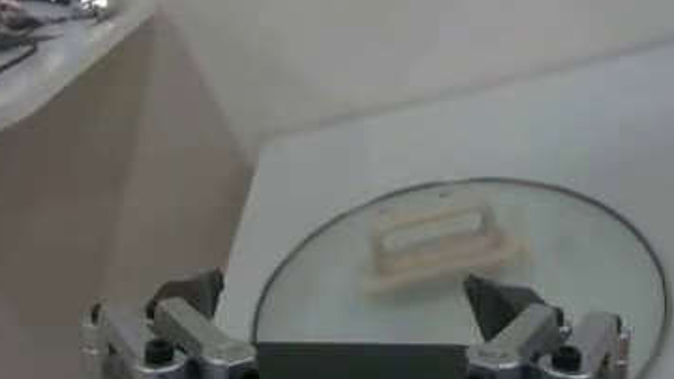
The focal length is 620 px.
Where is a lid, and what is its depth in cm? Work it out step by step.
Position in the image: (367, 284)
Edge pixels: (295, 250), (667, 290)
Apparent size = √((667 − 295)² + (290 − 250)²) = 374 px
Actual size ≈ 27.8 cm
Distance = focal length × actual size ÷ apparent size = 620 × 27.8 ÷ 374 = 46.1 cm
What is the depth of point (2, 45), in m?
0.649
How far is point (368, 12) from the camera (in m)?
0.709
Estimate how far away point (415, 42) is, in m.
0.721
